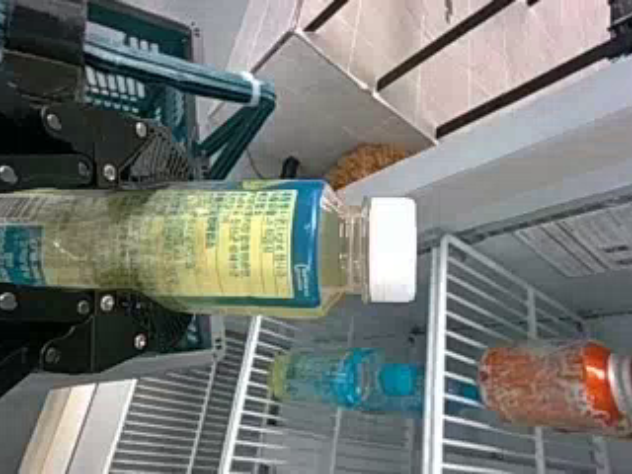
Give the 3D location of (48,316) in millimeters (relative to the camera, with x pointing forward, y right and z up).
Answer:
(117, -72, -22)

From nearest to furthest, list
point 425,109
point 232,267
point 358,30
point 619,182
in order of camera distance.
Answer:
point 232,267, point 619,182, point 358,30, point 425,109

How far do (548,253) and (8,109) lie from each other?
17.06 inches

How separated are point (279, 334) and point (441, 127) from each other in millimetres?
1028

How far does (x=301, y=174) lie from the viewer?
1.62 m

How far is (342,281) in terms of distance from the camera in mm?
161

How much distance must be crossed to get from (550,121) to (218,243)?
0.764 feet

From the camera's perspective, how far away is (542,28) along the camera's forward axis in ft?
7.68

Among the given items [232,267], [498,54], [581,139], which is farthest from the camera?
[498,54]

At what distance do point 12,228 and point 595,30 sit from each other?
4044mm

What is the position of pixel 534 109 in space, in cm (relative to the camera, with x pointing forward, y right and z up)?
(28.3, 14.7, 8.6)

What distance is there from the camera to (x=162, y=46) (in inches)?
14.83

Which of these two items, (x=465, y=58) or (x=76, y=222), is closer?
(x=76, y=222)

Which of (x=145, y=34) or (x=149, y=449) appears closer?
(x=145, y=34)

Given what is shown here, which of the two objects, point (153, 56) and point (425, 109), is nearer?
point (153, 56)

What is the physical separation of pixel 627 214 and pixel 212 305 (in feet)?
1.09

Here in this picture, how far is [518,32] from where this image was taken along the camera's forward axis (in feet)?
6.81

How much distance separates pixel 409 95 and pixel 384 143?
0.547 ft

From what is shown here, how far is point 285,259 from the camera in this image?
152 millimetres

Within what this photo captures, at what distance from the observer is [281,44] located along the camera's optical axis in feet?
3.60

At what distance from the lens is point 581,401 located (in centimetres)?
30.1

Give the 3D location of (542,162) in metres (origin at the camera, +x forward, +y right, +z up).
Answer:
(0.292, 0.157, 0.052)

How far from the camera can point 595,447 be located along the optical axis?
507mm
